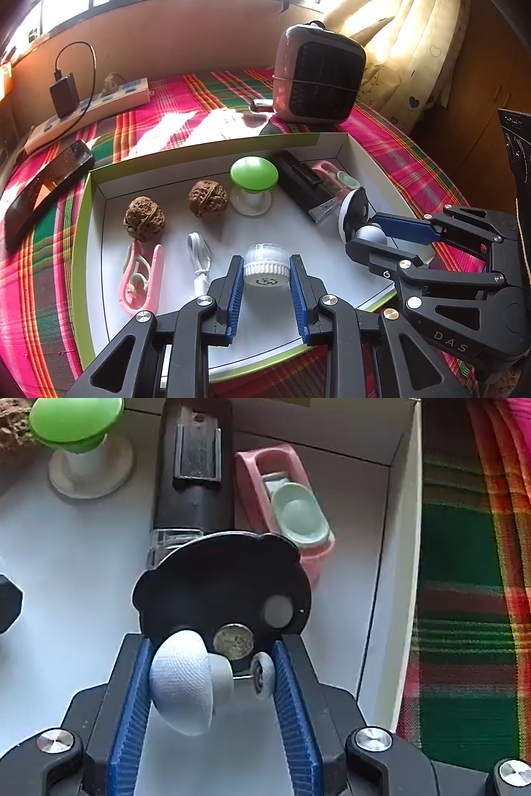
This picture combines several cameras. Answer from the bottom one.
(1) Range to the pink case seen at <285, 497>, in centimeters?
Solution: The depth is 14 cm.
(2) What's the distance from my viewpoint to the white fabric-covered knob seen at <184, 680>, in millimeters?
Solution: Around 103 mm.
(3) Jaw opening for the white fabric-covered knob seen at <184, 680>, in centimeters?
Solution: 2 cm
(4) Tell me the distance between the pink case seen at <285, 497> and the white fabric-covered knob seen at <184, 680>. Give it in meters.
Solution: It's about 0.06 m.
